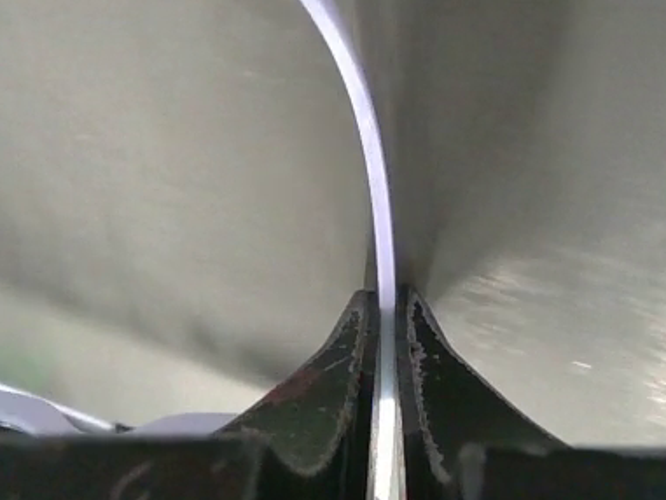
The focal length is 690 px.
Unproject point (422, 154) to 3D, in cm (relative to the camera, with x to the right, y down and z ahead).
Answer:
(1.6, -1.7, 12.2)

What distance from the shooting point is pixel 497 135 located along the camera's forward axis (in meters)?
0.113

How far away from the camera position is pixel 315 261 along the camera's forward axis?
0.152 meters

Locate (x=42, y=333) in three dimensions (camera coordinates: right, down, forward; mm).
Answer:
(-89, 25, 223)

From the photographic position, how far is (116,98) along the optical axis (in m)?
0.142

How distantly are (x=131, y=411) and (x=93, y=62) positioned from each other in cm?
13.7

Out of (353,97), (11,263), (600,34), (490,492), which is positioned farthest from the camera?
(11,263)

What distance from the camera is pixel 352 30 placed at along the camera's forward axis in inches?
4.35

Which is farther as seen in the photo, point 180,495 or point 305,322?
point 305,322

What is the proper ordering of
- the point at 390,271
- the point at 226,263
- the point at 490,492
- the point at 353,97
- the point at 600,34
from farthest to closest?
the point at 226,263
the point at 390,271
the point at 353,97
the point at 600,34
the point at 490,492

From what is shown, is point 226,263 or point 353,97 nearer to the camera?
point 353,97

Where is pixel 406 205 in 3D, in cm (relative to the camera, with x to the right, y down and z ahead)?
(1.4, -0.9, 13.2)

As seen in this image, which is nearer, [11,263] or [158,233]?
[158,233]

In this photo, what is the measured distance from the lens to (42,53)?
14.1cm

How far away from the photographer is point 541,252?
4.99 inches

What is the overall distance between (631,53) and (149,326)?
0.147 metres

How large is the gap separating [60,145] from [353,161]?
71 mm

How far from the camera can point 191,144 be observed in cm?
14.2

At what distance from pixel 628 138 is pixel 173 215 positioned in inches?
3.95

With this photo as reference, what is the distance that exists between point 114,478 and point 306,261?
11.9 cm

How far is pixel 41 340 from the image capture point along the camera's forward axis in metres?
0.226

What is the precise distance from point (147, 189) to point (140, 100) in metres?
0.024

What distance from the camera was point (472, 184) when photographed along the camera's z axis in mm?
122
